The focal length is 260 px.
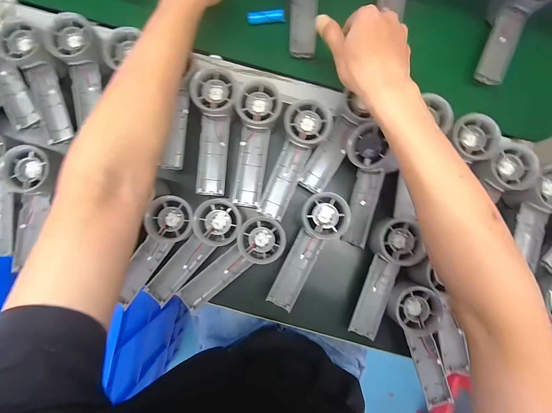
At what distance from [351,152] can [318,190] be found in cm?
6.6

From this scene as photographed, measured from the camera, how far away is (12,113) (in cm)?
34.9

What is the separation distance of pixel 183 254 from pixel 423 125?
0.31 m

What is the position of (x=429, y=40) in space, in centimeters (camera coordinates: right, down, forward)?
(28.6, -30.9, 49.1)

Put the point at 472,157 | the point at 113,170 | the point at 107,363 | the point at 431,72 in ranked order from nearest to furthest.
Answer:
the point at 113,170 < the point at 472,157 < the point at 107,363 < the point at 431,72

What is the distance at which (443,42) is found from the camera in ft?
1.57

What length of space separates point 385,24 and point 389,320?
0.34 meters

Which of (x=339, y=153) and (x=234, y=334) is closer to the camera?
(x=339, y=153)

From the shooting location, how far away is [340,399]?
1.395 feet

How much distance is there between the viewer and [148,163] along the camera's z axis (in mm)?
254

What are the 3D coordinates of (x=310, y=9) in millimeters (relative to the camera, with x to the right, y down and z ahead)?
(50, -282, 378)

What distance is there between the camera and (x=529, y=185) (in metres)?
0.33

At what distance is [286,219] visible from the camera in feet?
1.25

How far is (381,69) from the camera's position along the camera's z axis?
249 millimetres

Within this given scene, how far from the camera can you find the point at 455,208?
0.23 metres

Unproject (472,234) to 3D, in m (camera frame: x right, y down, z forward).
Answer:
(0.165, 0.023, 0.222)

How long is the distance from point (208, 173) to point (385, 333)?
314mm

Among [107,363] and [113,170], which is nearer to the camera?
[113,170]

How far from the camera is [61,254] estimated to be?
7.17 inches

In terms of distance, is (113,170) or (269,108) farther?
(269,108)

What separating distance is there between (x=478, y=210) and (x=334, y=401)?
0.37m

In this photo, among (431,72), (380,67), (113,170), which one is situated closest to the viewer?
(113,170)

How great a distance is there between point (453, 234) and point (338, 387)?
0.35m
